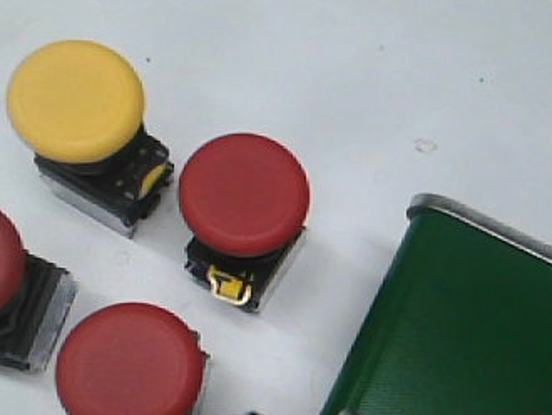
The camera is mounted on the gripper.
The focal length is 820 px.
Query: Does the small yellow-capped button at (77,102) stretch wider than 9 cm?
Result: no
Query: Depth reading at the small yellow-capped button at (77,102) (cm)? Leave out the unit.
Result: 23.9
